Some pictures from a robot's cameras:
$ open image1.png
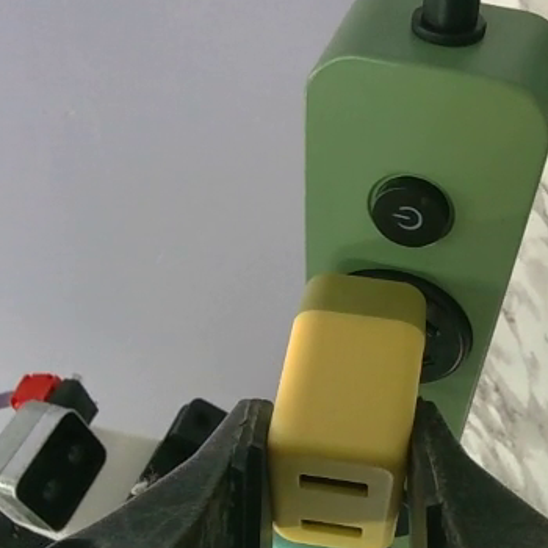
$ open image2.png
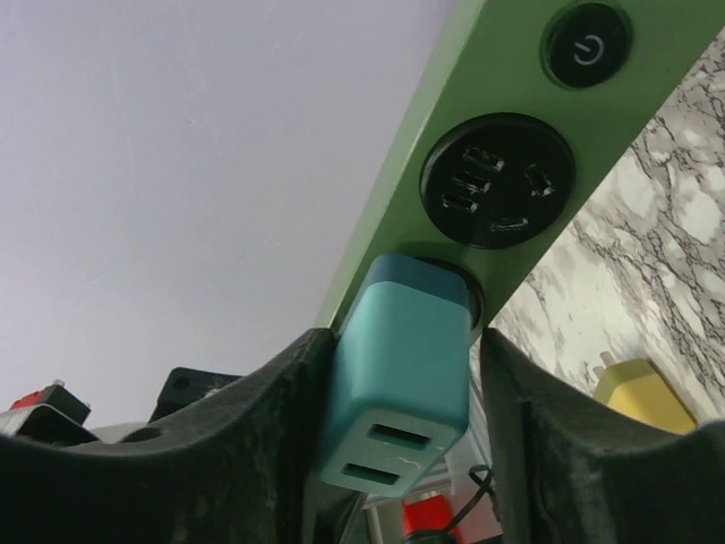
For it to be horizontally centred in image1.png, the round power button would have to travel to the left.
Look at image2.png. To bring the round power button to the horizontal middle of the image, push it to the left.
